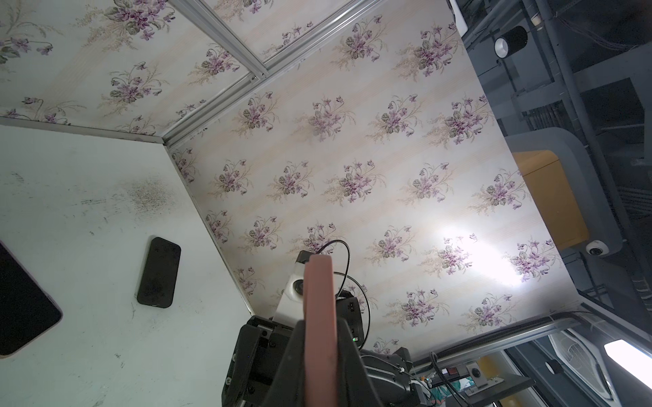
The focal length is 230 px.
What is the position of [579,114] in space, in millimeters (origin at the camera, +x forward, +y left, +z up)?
(1785, -2015, 633)

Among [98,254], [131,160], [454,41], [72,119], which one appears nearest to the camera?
[98,254]

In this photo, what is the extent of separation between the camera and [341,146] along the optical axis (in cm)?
74.9

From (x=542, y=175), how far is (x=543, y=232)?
1.69 metres

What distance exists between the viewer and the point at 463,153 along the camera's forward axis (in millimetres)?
699

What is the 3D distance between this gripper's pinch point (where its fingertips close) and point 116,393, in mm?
517

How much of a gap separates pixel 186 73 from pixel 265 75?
22.2cm

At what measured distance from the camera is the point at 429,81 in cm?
68.2

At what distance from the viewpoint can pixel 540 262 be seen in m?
0.70

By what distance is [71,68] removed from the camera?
435mm

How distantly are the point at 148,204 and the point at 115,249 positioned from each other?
0.471 ft

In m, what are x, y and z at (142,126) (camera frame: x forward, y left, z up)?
(0.681, 0.535, 0.208)

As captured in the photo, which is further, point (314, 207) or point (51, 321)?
point (314, 207)

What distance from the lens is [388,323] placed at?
801mm

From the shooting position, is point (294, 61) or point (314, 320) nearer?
point (314, 320)

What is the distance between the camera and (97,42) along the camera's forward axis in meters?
0.42

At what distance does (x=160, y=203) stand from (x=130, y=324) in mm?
293

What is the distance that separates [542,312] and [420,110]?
27.59 inches

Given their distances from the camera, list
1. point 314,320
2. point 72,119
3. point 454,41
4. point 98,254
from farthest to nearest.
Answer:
point 454,41, point 72,119, point 98,254, point 314,320

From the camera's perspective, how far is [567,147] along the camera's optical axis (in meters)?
1.78

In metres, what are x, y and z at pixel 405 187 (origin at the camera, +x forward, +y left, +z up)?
(0.740, -0.270, 0.041)

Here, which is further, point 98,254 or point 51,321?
point 98,254

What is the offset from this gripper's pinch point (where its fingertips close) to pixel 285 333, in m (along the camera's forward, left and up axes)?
(0.163, 0.041, -0.090)

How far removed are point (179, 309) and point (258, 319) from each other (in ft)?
1.32

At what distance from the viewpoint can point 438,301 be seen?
2.513 ft

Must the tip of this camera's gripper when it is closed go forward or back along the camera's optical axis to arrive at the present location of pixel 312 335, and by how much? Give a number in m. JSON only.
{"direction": "back", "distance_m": 0.021}

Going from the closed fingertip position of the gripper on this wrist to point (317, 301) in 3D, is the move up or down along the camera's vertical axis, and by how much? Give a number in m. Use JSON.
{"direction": "up", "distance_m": 0.018}
